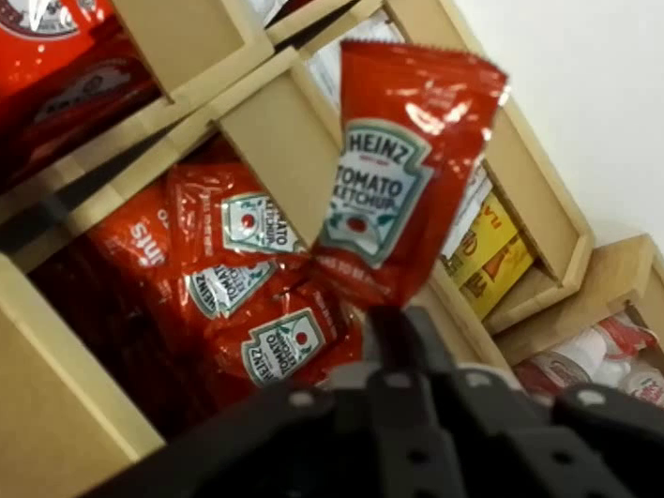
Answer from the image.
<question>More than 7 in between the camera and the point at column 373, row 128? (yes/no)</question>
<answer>No.</answer>
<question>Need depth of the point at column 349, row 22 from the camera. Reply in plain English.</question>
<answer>The picture puts the point at column 349, row 22 at a depth of 12.1 in.</answer>
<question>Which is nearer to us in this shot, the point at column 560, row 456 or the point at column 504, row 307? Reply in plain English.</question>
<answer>Comparing the point at column 560, row 456 with the point at column 504, row 307, the nearer to the camera is the point at column 560, row 456.</answer>
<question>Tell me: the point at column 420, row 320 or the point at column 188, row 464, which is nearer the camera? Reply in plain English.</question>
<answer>The point at column 420, row 320 and the point at column 188, row 464 differ in depth, and the closer of them is the point at column 188, row 464.</answer>
